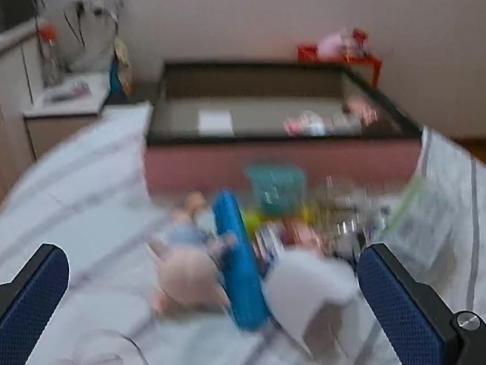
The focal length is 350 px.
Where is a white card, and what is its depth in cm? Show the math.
Location: (216, 122)
Opposite edges: (197, 121), (232, 123)
Size in the image = sqrt((232 - 197)^2 + (123 - 121)^2) = 35 px
Real size: about 3.9 cm
Depth = focal length * real size / size in the image = 350 * 3.9 / 35 = 39.0 cm
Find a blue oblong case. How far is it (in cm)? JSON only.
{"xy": [240, 263], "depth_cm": 22.1}
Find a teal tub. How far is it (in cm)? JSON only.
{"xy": [274, 185], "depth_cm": 26.0}
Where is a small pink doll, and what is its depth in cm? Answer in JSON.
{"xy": [188, 274], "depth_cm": 20.5}
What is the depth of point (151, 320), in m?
0.201
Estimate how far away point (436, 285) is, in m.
0.209
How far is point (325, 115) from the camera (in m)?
0.466
